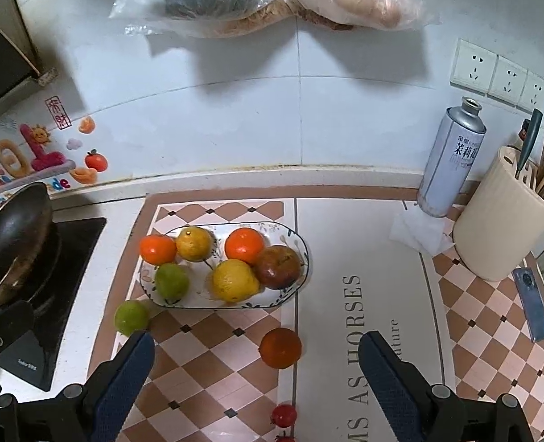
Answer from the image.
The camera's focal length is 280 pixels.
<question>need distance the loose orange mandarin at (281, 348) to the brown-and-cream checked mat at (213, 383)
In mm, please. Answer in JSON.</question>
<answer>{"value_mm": 116}</answer>
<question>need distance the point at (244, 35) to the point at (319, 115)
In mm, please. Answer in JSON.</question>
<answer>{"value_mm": 189}</answer>
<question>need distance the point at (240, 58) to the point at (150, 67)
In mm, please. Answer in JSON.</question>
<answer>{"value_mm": 150}</answer>
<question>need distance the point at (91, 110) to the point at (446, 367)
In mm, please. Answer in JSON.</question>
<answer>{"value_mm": 760}</answer>
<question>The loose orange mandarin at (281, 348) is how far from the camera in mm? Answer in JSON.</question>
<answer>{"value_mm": 310}</answer>
